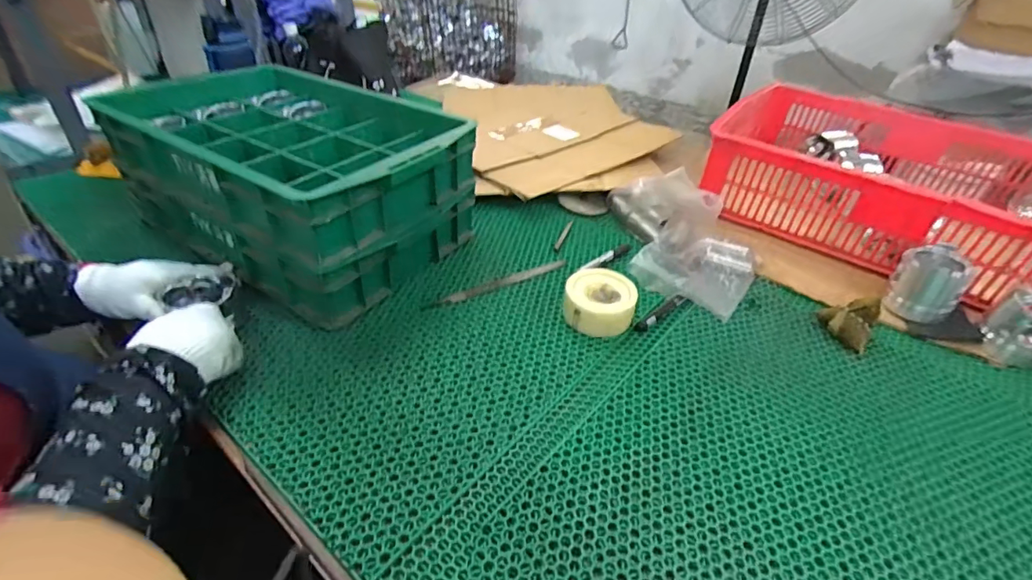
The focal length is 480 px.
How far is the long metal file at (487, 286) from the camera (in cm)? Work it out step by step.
Edge pixels: (426, 307), (565, 261)
Real size ≈ 22.3 cm
Size in the image = √((565 − 426)² + (307 − 261)²) = 146 px
Depth = focal length × real size ÷ size in the image = 480 × 22.3 ÷ 146 = 73.3 cm
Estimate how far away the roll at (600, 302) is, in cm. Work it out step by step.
Edge pixels: (562, 302), (637, 302)
Real size ≈ 10.3 cm
Size in the image = 637 − 562 = 75 px
Depth = focal length × real size ÷ size in the image = 480 × 10.3 ÷ 75 = 65.9 cm
